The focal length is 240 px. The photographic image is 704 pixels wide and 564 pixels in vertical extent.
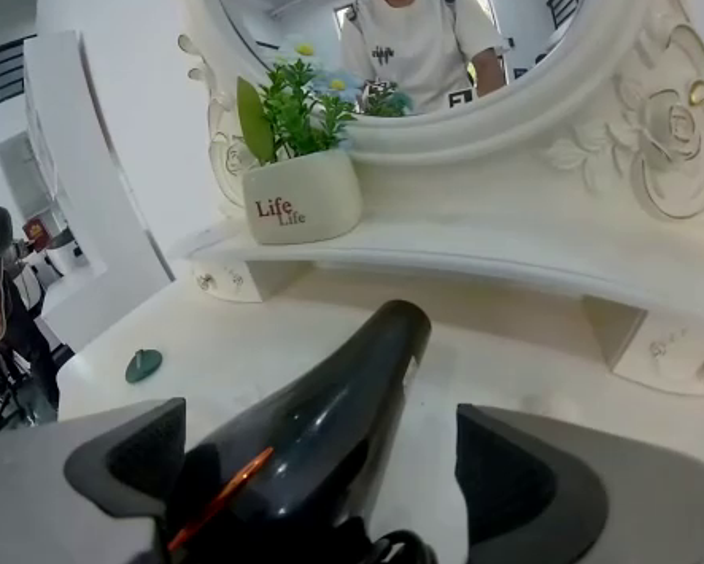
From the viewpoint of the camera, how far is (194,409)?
17.6 cm

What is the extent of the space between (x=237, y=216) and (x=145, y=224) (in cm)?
94.1

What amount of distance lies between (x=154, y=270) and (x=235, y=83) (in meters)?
1.11

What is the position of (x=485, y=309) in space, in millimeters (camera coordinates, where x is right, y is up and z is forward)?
(145, -28, 248)

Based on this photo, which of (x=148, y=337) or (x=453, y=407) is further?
(x=148, y=337)

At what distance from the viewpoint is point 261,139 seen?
0.689ft

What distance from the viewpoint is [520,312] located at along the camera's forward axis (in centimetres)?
23.4

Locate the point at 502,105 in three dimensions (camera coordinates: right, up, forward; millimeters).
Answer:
(138, 153, 171)

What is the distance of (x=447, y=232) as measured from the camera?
0.20 m

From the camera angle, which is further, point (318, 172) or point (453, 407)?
point (318, 172)

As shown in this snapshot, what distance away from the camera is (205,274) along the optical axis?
312mm

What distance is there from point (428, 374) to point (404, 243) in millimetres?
110

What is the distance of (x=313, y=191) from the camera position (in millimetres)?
200

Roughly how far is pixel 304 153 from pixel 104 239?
1.17m

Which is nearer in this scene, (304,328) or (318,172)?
(318,172)

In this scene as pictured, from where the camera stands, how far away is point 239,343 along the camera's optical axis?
0.25 meters

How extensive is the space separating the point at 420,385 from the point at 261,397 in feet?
0.44

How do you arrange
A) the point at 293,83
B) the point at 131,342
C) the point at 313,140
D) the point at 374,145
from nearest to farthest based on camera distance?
the point at 293,83, the point at 313,140, the point at 374,145, the point at 131,342

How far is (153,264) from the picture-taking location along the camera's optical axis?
0.94 m

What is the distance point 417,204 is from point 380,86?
217mm

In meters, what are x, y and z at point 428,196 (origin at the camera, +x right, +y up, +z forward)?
(0.082, 0.090, 0.247)

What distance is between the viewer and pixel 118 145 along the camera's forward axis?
2.192 ft

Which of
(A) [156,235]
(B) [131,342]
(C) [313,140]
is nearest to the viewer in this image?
(C) [313,140]
